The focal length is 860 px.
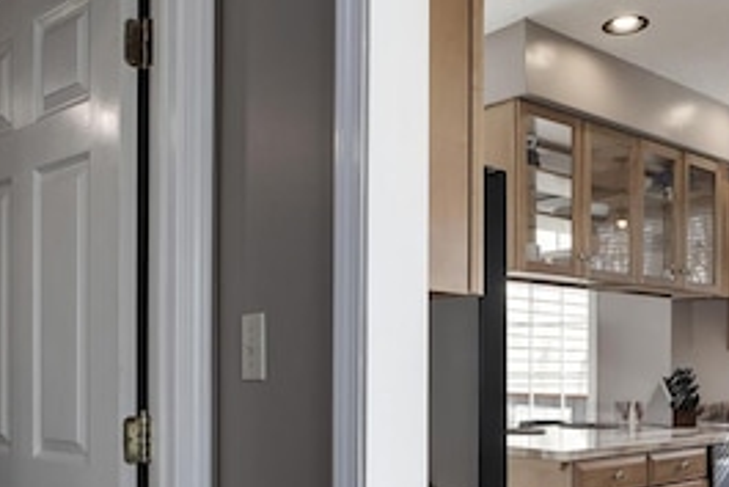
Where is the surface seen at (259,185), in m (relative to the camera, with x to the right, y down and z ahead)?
(-0.18, -0.09, 1.54)

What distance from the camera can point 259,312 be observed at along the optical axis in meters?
1.51

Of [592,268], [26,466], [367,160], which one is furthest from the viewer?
[592,268]

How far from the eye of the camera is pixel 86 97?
1.80 meters

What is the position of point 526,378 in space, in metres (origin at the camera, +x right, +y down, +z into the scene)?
(0.84, 0.71, 4.36)

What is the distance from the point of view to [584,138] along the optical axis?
4135mm

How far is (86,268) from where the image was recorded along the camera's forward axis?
1756mm

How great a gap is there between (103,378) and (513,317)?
2.89m

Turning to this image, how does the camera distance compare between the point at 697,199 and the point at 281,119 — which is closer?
the point at 281,119

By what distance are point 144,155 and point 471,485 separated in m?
1.34

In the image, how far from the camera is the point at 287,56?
1.51 meters

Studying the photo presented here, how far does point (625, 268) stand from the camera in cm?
429

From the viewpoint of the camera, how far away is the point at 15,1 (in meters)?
2.08

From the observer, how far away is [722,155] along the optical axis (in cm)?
499

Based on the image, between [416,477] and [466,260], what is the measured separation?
487 millimetres

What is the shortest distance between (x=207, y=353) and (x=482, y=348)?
119cm

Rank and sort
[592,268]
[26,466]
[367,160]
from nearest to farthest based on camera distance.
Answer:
[367,160], [26,466], [592,268]

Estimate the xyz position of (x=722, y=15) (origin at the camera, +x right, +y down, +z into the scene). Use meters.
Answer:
(1.53, -0.95, 3.81)

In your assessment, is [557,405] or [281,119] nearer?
[281,119]

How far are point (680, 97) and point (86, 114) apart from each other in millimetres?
3725

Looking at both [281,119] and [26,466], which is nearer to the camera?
[281,119]

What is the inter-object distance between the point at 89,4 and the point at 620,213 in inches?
122

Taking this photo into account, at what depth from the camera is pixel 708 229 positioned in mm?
4873
